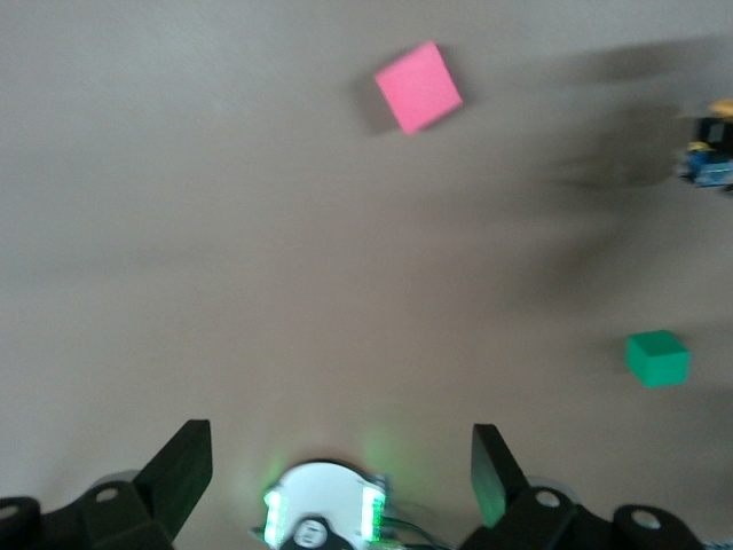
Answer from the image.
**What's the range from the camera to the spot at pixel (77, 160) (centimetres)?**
~49.0 cm

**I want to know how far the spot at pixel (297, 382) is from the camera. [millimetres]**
~627 mm

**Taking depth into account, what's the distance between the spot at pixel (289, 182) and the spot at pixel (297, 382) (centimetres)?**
~28.3 cm

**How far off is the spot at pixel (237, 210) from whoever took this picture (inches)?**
~20.3 in

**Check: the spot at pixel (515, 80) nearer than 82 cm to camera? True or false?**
True

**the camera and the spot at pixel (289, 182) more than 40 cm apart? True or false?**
True

